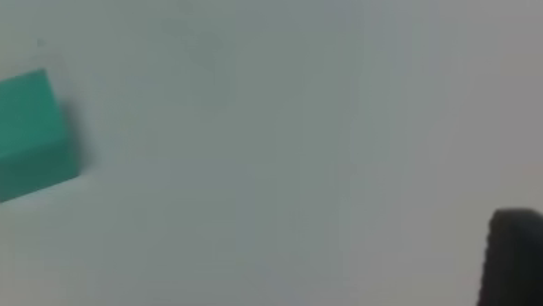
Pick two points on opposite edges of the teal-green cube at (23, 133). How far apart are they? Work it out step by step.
Real size ≈ 5.0 cm
Endpoints: (6, 80), (41, 188)
Size in pixels = sqrt((41 - 6)^2 + (188 - 80)^2) = 114 px
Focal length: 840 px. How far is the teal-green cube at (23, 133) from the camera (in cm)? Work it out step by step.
Depth = focal length * real size / size in pixels = 840 * 5.0 / 114 = 36.8 cm
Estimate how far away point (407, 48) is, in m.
0.424
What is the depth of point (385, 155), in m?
0.386
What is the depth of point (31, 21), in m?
0.438
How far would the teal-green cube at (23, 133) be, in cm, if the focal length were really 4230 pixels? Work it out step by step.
Depth = focal length * real size / size in pixels = 4230 * 5.0 / 114 = 185.5 cm
